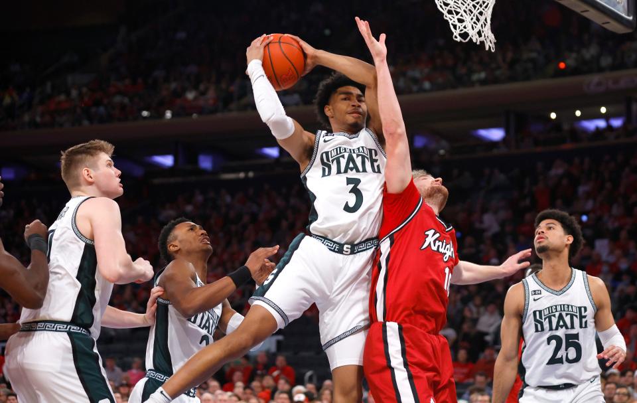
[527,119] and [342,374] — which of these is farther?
[527,119]

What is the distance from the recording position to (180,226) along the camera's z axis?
6.16 m

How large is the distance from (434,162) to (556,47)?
13.1 feet

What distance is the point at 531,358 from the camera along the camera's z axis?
6328mm

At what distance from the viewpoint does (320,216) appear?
486 centimetres

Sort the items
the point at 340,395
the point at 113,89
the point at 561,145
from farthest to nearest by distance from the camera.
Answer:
the point at 113,89
the point at 561,145
the point at 340,395

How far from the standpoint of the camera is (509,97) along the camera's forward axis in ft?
63.1

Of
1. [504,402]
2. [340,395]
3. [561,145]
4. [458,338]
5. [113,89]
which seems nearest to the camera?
[340,395]

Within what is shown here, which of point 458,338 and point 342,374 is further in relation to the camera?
point 458,338

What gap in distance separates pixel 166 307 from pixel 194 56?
19.6 meters

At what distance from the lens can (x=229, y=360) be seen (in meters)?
4.52

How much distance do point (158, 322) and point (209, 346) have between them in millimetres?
1239

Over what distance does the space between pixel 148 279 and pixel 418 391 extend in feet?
5.28

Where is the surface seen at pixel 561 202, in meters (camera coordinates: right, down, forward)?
(5.25, 0.01, 17.45)

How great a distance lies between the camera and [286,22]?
2458 cm

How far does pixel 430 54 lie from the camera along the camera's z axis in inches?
827

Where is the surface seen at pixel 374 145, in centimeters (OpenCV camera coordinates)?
(35, -35, 508)

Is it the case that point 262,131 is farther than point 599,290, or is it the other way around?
point 262,131

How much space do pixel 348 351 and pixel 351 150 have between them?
122 cm

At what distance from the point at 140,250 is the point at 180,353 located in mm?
15247

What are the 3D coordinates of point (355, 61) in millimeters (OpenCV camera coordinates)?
(230, -874, 5051)

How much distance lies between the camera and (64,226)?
4297 millimetres

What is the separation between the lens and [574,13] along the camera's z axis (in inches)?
774
